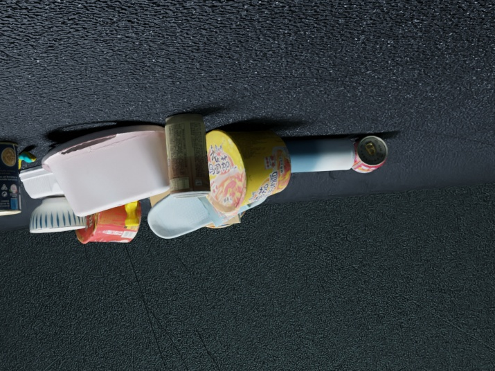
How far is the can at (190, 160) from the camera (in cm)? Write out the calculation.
Edges: (184, 113), (190, 196)
Physical size: about 12.0 cm
Size in pixels = sqrt((190 - 184)^2 + (196 - 113)^2) = 83 px
Focal length: about 640 px
Depth = focal length * physical size / size in pixels = 640 * 12.0 / 83 = 92.5 cm
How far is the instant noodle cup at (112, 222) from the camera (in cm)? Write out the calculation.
Edges: (76, 235), (141, 215)
Physical size: about 15.3 cm
Size in pixels = sqrt((141 - 76)^2 + (235 - 215)^2) = 68 px
Depth = focal length * physical size / size in pixels = 640 * 15.3 / 68 = 144.0 cm
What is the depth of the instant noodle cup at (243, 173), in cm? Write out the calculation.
Edges: (226, 131), (226, 216)
Physical size: about 14.2 cm
Size in pixels = 216 - 131 = 85 px
Depth = focal length * physical size / size in pixels = 640 * 14.2 / 85 = 106.9 cm
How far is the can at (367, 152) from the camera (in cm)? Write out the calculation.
Edges: (369, 135), (369, 172)
Physical size: about 7.4 cm
Size in pixels = 172 - 135 = 37 px
Depth = focal length * physical size / size in pixels = 640 * 7.4 / 37 = 128.0 cm
